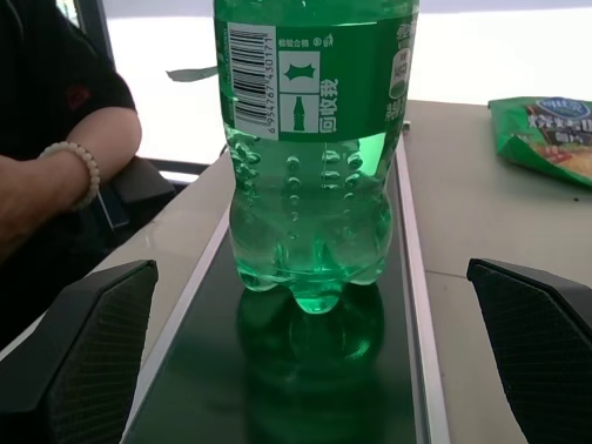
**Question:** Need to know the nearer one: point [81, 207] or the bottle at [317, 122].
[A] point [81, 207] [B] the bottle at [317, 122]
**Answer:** [B]

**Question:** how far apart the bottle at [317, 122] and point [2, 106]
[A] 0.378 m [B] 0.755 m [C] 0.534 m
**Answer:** [C]

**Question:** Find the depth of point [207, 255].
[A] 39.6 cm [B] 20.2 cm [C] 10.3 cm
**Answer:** [B]

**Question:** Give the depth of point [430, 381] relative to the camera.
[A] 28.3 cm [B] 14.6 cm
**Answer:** [B]

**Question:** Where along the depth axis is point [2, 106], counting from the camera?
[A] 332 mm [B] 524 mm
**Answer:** [B]

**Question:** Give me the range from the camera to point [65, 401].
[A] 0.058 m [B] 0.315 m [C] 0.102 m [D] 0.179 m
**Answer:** [A]

